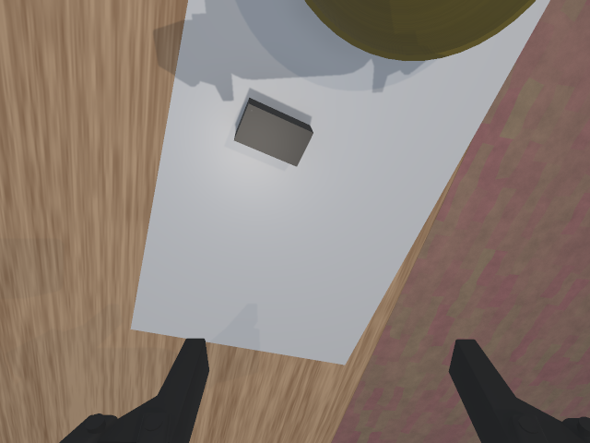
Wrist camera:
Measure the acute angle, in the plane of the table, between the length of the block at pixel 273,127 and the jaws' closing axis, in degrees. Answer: 26
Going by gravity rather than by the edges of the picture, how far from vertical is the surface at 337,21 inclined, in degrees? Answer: 30
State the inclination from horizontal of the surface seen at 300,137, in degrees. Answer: 0
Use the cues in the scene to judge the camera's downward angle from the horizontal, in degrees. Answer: 60
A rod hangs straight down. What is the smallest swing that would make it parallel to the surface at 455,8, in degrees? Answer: 37
